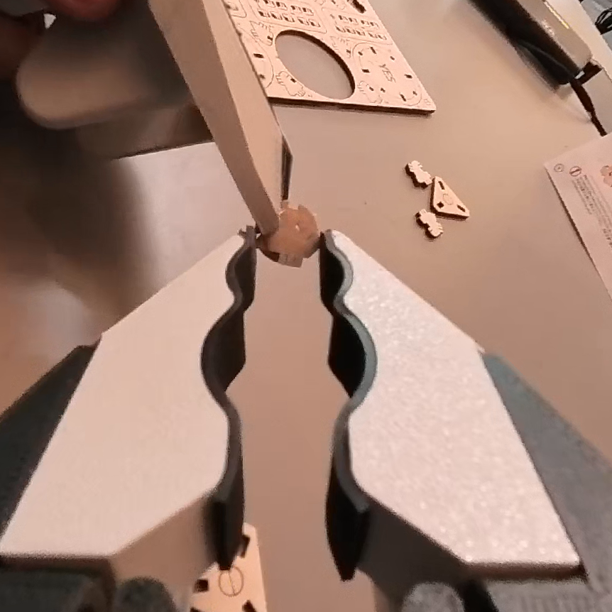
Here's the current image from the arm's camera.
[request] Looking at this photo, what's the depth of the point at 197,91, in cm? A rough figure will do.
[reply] 14
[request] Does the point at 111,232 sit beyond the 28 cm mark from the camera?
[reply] No.
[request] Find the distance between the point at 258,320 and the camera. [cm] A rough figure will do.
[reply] 22
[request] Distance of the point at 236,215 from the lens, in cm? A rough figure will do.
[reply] 24
